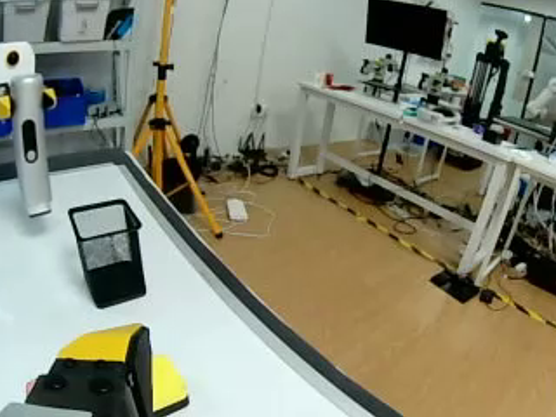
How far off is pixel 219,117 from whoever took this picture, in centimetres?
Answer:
approximately 287.0 cm
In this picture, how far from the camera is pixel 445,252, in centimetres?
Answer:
approximately 206.5 cm
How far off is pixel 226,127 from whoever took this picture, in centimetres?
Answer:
approximately 295.0 cm
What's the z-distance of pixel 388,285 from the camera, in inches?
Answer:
approximately 68.9 in
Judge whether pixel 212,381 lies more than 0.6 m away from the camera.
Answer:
no
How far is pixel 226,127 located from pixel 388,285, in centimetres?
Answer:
approximately 186.6 cm
